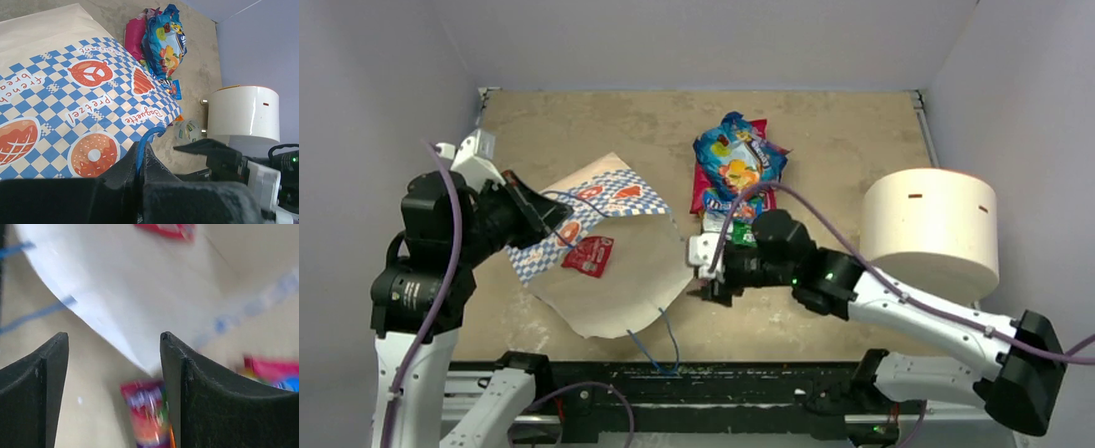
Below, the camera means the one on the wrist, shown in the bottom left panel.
Is the small red-purple packet at x=148, y=420 further left than the gripper is? Return JSON.
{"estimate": false}
How far does the camera sit from the small red-purple packet at x=148, y=420 (centimeters)? Return JSON.
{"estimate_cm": 28.8}
